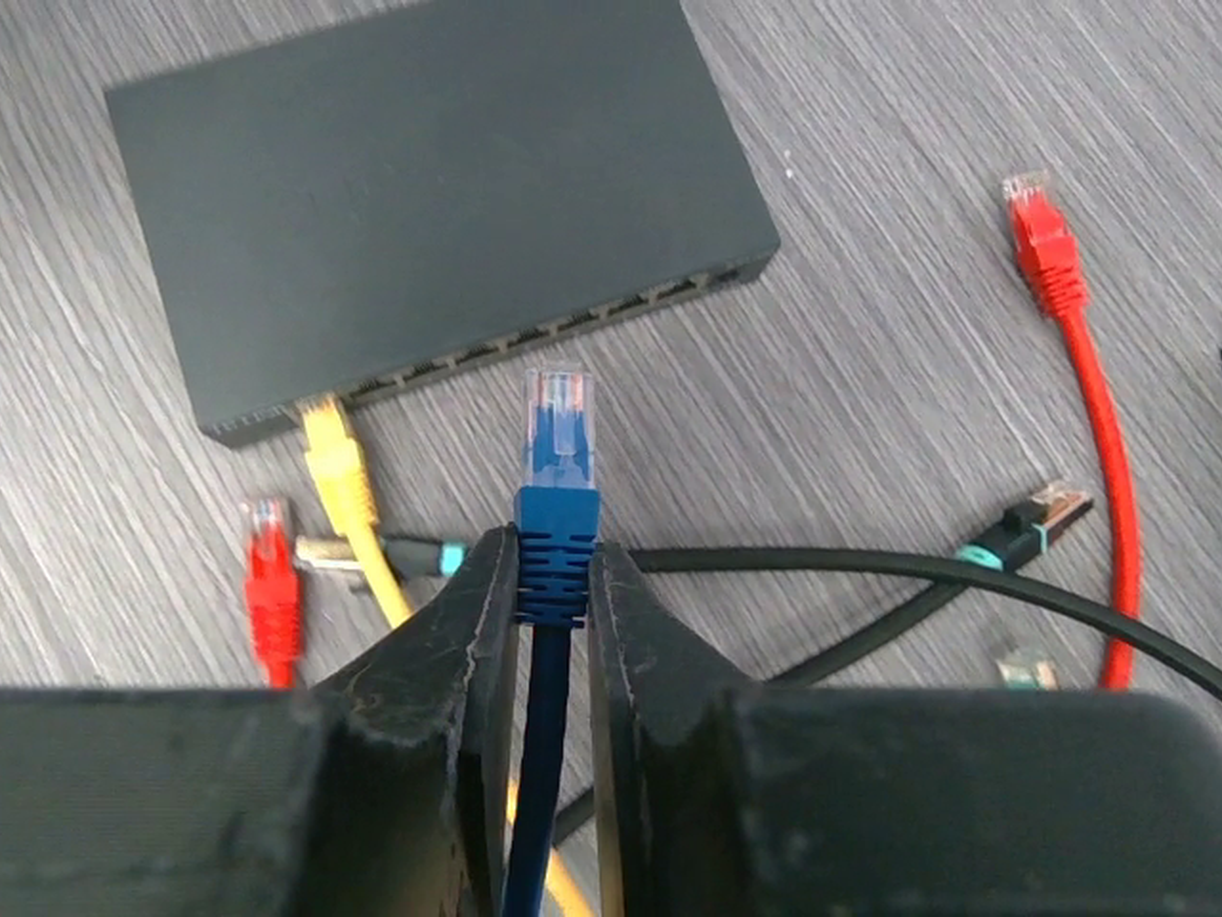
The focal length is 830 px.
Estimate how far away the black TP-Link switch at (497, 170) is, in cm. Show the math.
Real span ≈ 15.6 cm
Edge pixels: (156, 273), (720, 104)
Span in pixels = √((720 - 156)² + (273 - 104)²) = 589 px
Distance = focal length × real span / span in pixels = 830 × 15.6 / 589 = 22.0 cm
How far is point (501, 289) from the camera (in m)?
0.214
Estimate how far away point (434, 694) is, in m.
0.078
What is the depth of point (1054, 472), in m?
0.241
